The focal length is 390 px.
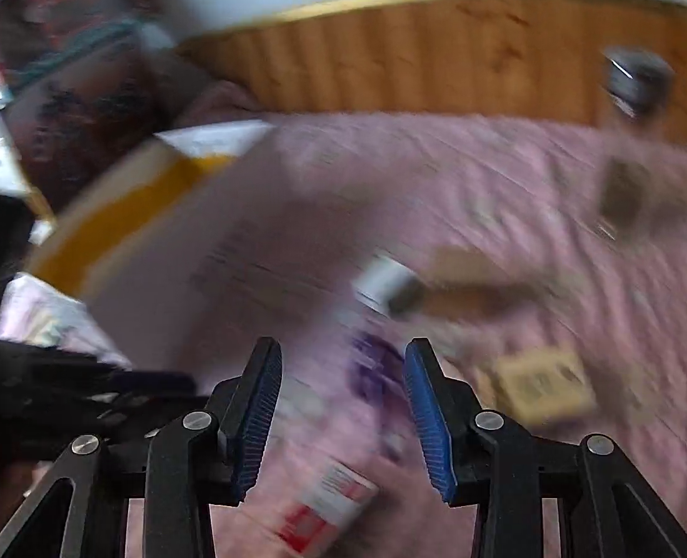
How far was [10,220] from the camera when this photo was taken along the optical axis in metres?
0.10

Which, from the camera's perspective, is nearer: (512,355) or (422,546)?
(422,546)

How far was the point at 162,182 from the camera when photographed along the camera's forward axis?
537mm

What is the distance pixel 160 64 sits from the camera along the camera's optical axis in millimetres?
817

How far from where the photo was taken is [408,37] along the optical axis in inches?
21.42

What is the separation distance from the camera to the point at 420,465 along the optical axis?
237 mm

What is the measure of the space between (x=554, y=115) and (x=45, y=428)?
2.224 feet

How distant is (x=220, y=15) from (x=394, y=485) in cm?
92.6

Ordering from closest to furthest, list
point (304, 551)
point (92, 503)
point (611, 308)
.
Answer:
point (92, 503)
point (304, 551)
point (611, 308)

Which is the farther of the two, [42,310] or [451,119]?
[451,119]

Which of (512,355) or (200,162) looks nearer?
(512,355)

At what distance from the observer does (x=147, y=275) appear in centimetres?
30.0

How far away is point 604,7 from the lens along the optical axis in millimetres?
339

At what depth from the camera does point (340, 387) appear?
297 mm

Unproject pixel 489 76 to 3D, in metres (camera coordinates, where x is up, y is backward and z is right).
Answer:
(0.320, -0.523, 0.236)

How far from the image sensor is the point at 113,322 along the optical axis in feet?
0.90

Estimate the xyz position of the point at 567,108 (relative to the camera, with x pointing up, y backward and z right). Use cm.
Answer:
(25.9, -48.5, 35.3)

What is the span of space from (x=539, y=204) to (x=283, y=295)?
30.1cm

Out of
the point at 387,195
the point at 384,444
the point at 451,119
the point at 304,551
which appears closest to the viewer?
the point at 304,551

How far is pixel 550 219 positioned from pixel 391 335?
22.0cm

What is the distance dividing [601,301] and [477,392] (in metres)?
0.15

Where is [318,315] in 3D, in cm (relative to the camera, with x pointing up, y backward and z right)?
(-3.4, -35.8, -2.3)

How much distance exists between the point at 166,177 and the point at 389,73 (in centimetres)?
42.3
